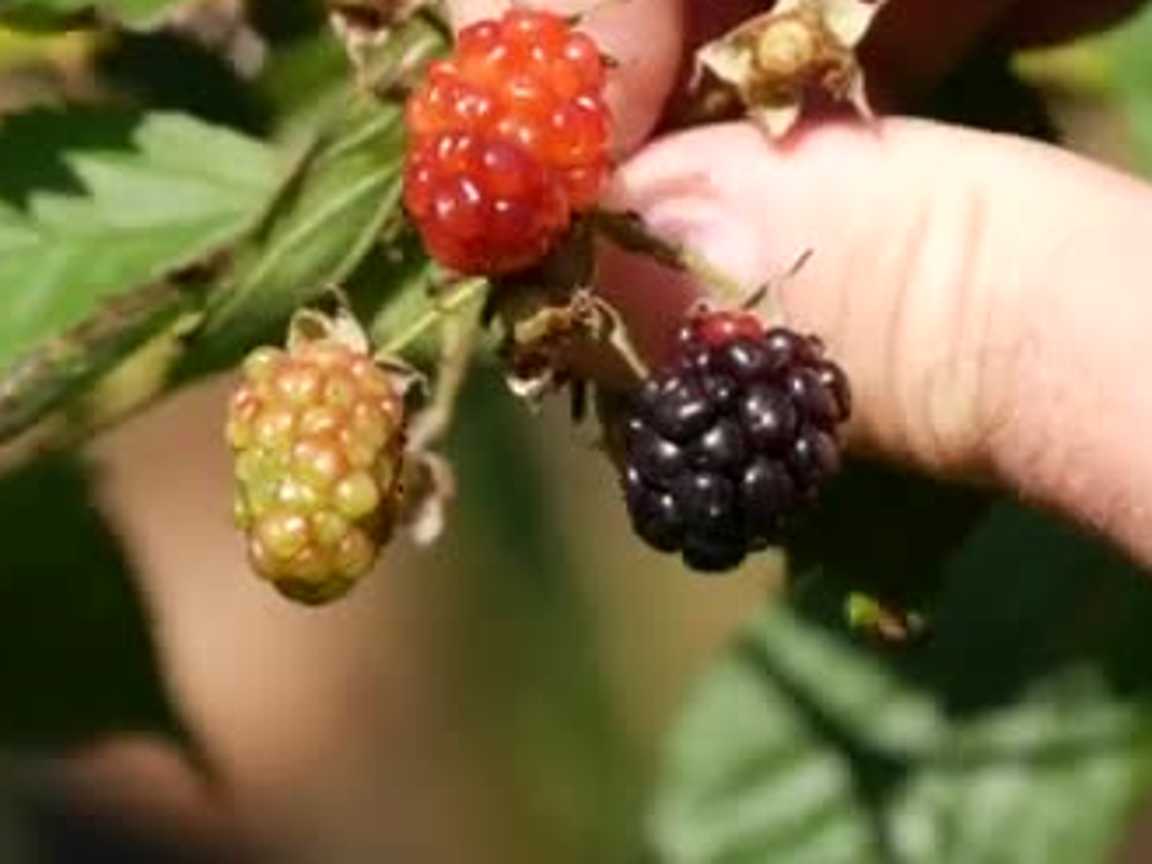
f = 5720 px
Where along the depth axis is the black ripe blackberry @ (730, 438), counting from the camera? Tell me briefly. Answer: I'd estimate 40.7 centimeters.
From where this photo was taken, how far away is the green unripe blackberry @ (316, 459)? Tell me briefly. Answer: 40.5 centimeters or so.
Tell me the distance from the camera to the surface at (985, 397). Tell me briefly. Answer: Its depth is about 43.3 centimeters.
